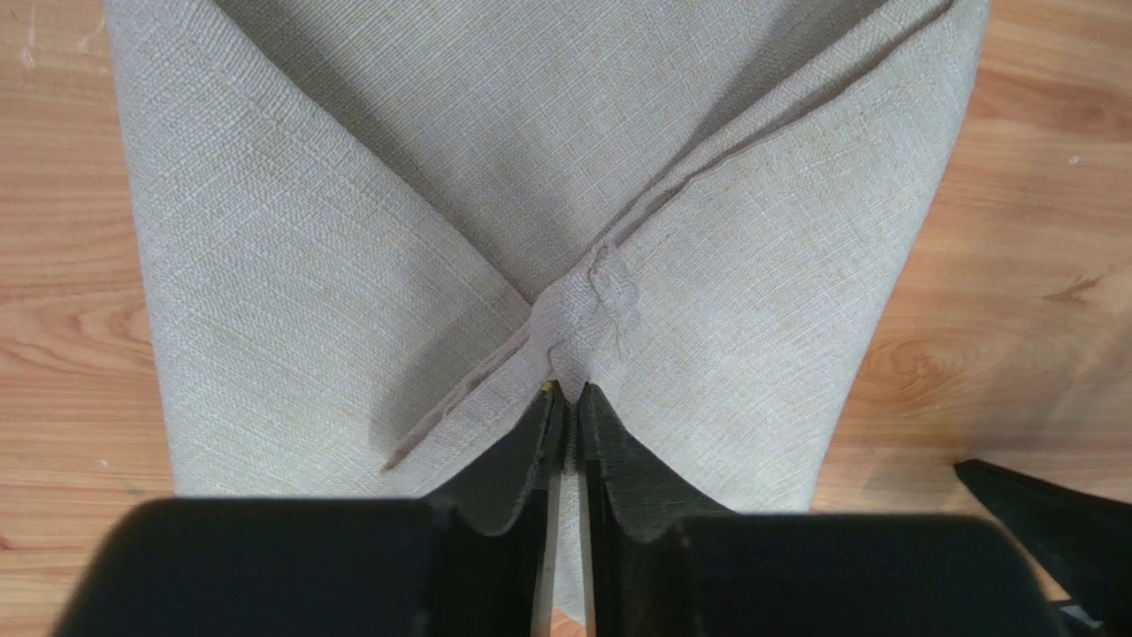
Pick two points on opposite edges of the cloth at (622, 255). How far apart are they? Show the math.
Physical span ≈ 21.4 cm
Opposite edges: (141, 255), (906, 255)
Span in the image = 906 - 141 = 765 px
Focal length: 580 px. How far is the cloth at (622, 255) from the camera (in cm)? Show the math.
Depth = focal length × physical span / span in the image = 580 × 21.4 / 765 = 16.2 cm
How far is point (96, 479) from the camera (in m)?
0.178
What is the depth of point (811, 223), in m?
0.173
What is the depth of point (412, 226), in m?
0.151
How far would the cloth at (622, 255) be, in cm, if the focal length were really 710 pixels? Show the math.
Depth = focal length × physical span / span in the image = 710 × 21.4 / 765 = 19.9 cm
